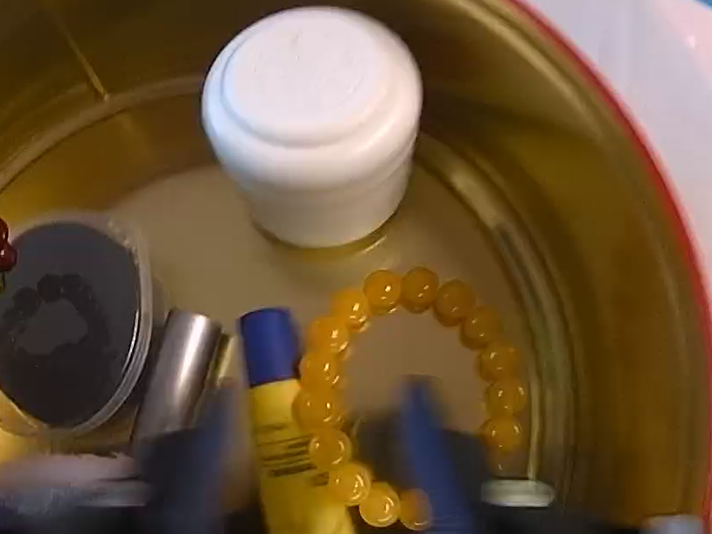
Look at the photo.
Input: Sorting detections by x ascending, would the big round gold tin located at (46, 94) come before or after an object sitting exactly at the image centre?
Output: before
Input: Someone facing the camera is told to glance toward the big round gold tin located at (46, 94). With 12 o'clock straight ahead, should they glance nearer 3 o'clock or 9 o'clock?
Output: 3 o'clock
